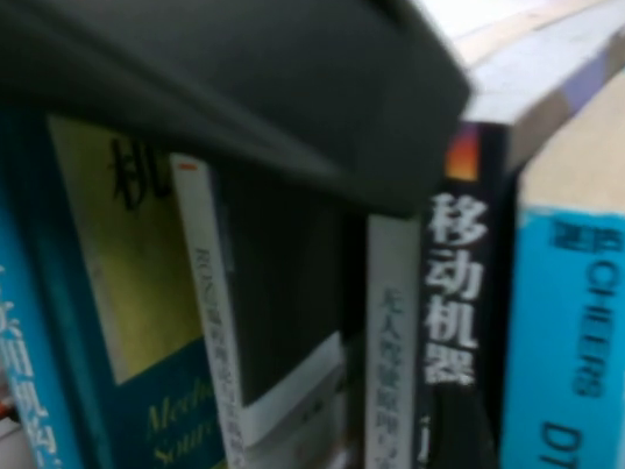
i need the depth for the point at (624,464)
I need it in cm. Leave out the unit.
12.7
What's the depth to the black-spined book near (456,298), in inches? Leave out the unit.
5.3
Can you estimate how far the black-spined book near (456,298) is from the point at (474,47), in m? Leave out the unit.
0.075
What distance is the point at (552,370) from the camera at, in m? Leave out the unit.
0.127
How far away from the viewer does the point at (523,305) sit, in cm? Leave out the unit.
12.6
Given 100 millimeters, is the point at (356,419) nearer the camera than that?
No
